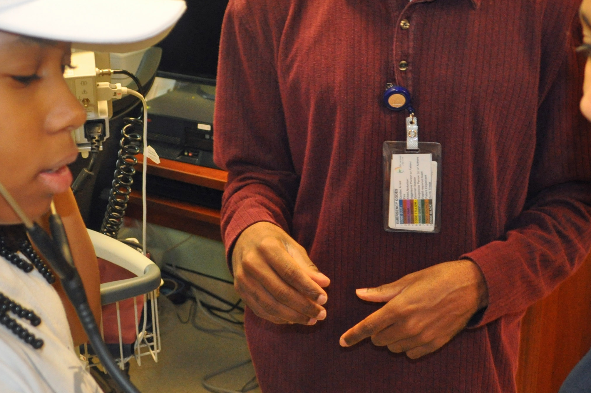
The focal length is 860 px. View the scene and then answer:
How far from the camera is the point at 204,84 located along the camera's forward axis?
284 cm

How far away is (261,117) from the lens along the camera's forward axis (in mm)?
1351

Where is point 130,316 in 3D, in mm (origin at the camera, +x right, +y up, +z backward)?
(-357, -258, -1901)

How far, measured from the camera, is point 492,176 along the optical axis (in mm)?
1217

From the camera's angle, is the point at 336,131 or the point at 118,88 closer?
the point at 336,131

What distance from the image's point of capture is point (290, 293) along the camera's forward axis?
113 centimetres

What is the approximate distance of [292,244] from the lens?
1.19 m

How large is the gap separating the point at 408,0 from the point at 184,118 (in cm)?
160

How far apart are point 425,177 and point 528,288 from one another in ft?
0.68

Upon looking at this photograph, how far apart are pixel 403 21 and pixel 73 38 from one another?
24.6 inches

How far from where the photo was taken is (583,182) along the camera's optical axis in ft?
4.20

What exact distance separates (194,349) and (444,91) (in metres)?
2.04

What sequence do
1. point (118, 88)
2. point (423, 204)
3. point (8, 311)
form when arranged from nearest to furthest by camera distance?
point (8, 311) → point (423, 204) → point (118, 88)

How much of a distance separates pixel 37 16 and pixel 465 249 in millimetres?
744

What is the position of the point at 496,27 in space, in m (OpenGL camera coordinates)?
(0.28, 0.24, -1.18)

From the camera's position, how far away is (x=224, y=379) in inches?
112

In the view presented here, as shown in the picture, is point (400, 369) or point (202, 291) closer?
point (400, 369)

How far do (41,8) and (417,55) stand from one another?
63cm

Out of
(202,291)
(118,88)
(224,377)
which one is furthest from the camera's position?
(202,291)

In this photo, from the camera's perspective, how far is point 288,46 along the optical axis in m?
1.27

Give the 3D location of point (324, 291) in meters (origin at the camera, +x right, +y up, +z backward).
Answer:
(0.04, -0.12, -1.14)

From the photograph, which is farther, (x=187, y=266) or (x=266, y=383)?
(x=187, y=266)

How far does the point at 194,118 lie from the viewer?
107 inches
